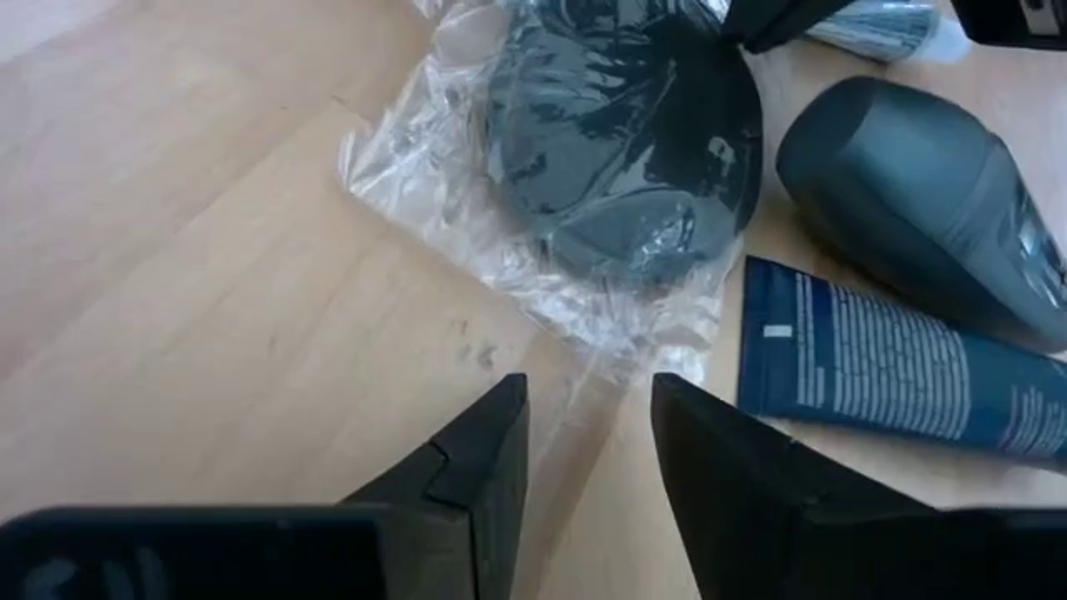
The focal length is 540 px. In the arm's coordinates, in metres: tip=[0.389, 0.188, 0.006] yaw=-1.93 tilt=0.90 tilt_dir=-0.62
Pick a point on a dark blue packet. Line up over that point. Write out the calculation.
Dark blue packet: pixel (854, 360)
Spot straight below the gripper: (582, 401)
Offset right in the picture: about 0.066 m
Offset up in the picture: about 0.014 m
Picture right, in the arm's axes = (cos(yaw), sin(yaw)) = (cos(-1.93), sin(-1.93)) = (-0.352, -0.936)
Picture up, in the arm's axes = (-sin(yaw), cos(yaw)) = (0.936, -0.352)
Move = offset right * picture right + offset up * picture up = 0.066 * (-0.352, -0.936) + 0.014 * (0.936, -0.352) = (-0.010, -0.067) m
New position = tip + move = (0.389, 0.188) + (-0.010, -0.067) = (0.379, 0.121) m
Length of the move = sqrt((-0.010)^2 + (-0.067)^2) = 0.068 m
Lined up already (within 0.02 m)? 0.068 >= 0.02, so no
